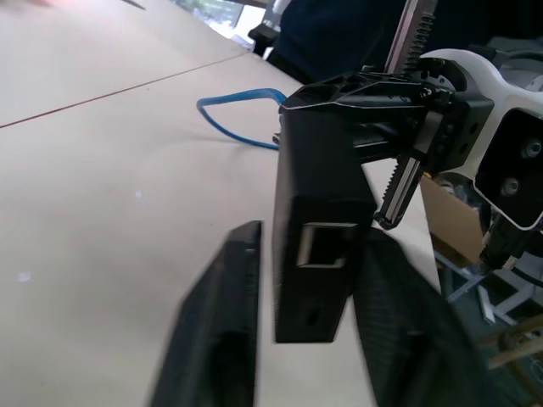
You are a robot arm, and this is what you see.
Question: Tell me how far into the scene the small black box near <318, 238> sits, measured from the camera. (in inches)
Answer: 3.0

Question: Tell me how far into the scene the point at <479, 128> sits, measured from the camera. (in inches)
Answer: 5.6

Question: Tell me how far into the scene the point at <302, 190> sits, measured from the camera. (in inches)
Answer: 2.8

